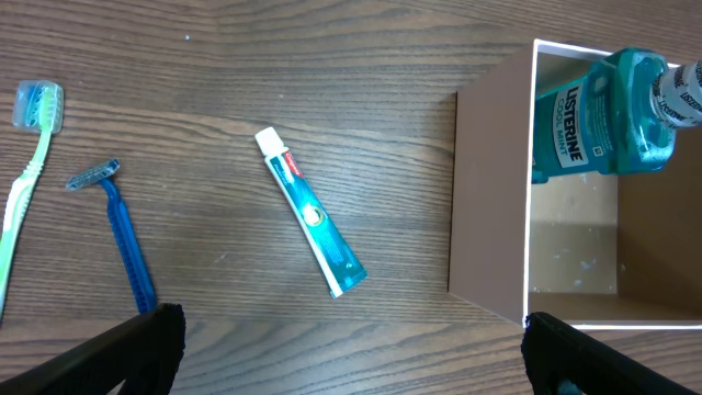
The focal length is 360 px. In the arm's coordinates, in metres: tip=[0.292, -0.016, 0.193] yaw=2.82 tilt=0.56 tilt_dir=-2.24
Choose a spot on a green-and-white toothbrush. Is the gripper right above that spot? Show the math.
Green-and-white toothbrush: pixel (37, 114)
Spot straight below the gripper: (299, 254)
Error right in the picture ≈ -0.184 m
Error up in the picture ≈ 0.100 m
Picture right, in the arm's axes = (cos(yaw), sin(yaw)) = (cos(2.82), sin(2.82)) = (-0.949, 0.316)
Picture up, in the arm's axes = (-sin(yaw), cos(yaw)) = (-0.316, -0.949)
Move = error right * picture right + error up * picture up = -0.184 * (-0.949, 0.316) + 0.100 * (-0.316, -0.949) = (0.143, -0.153) m
Goal = tip + move = (0.292, -0.016) + (0.143, -0.153) = (0.435, -0.169) m
Length of the move = sqrt(0.143^2 + (-0.153)^2) = 0.209 m
Lined up (within 0.02 m)? 0.209 >= 0.02, so no
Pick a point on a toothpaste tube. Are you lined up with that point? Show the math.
Toothpaste tube: pixel (342, 269)
Spot straight below the gripper: (299, 254)
Error right in the picture ≈ 0.034 m
Error up in the picture ≈ -0.011 m
Picture right, in the arm's axes = (cos(yaw), sin(yaw)) = (cos(2.82), sin(2.82)) = (-0.949, 0.316)
Picture up, in the arm's axes = (-sin(yaw), cos(yaw)) = (-0.316, -0.949)
Move = error right * picture right + error up * picture up = 0.034 * (-0.949, 0.316) + (-0.011) * (-0.316, -0.949) = (-0.029, 0.021) m
Goal = tip + move = (0.292, -0.016) + (-0.029, 0.021) = (0.263, 0.005) m
Length of the move = sqrt((-0.029)^2 + 0.021^2) = 0.036 m
Lined up (within 0.02 m)? 0.036 >= 0.02, so no
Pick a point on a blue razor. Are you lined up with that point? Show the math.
Blue razor: pixel (99, 175)
Spot straight below the gripper: (299, 254)
Error right in the picture ≈ -0.142 m
Error up in the picture ≈ 0.059 m
Picture right, in the arm's axes = (cos(yaw), sin(yaw)) = (cos(2.82), sin(2.82)) = (-0.949, 0.316)
Picture up, in the arm's axes = (-sin(yaw), cos(yaw)) = (-0.316, -0.949)
Move = error right * picture right + error up * picture up = -0.142 * (-0.949, 0.316) + 0.059 * (-0.316, -0.949) = (0.116, -0.101) m
Goal = tip + move = (0.292, -0.016) + (0.116, -0.101) = (0.408, -0.117) m
Length of the move = sqrt(0.116^2 + (-0.101)^2) = 0.154 m
Lined up (within 0.02 m)? 0.154 >= 0.02, so no
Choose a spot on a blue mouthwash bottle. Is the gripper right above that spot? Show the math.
Blue mouthwash bottle: pixel (610, 116)
Spot straight below the gripper: (299, 254)
Error right in the picture ≈ 0.177 m
Error up in the picture ≈ 0.092 m
Picture right, in the arm's axes = (cos(yaw), sin(yaw)) = (cos(2.82), sin(2.82)) = (-0.949, 0.316)
Picture up, in the arm's axes = (-sin(yaw), cos(yaw)) = (-0.316, -0.949)
Move = error right * picture right + error up * picture up = 0.177 * (-0.949, 0.316) + 0.092 * (-0.316, -0.949) = (-0.197, -0.031) m
Goal = tip + move = (0.292, -0.016) + (-0.197, -0.031) = (0.095, -0.047) m
Length of the move = sqrt((-0.197)^2 + (-0.031)^2) = 0.199 m
Lined up (within 0.02 m)? 0.199 >= 0.02, so no
